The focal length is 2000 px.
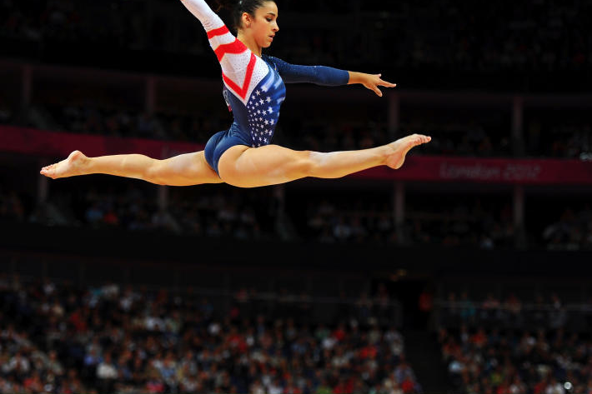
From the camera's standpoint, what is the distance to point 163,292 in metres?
53.7

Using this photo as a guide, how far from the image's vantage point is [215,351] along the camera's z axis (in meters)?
47.4

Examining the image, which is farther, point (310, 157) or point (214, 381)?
point (214, 381)

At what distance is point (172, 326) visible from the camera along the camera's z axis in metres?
49.6

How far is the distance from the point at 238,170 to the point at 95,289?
127ft

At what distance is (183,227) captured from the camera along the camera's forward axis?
57927mm

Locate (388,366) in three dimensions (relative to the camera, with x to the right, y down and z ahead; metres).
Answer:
(2.24, 4.07, 48.21)

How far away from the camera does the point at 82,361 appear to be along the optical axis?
44.8 m

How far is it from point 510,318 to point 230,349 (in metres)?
9.72

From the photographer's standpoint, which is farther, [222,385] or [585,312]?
[585,312]

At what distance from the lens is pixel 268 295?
181 ft

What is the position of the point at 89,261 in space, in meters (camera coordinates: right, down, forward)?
(-5.89, 1.86, 57.17)

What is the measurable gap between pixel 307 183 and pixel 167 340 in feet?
55.9

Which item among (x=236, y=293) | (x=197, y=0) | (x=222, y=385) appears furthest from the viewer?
(x=236, y=293)

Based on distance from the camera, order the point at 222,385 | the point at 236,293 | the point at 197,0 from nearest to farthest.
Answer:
the point at 197,0, the point at 222,385, the point at 236,293

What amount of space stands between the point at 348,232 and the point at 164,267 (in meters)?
5.70

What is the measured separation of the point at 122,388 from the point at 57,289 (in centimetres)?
843

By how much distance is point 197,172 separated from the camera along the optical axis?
571 inches

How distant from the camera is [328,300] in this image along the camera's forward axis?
5614 cm

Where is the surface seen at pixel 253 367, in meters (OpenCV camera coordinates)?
(-0.98, 3.97, 46.48)

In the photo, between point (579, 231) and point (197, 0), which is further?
point (579, 231)

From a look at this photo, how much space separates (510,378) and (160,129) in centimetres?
1704

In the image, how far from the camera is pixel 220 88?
208 feet
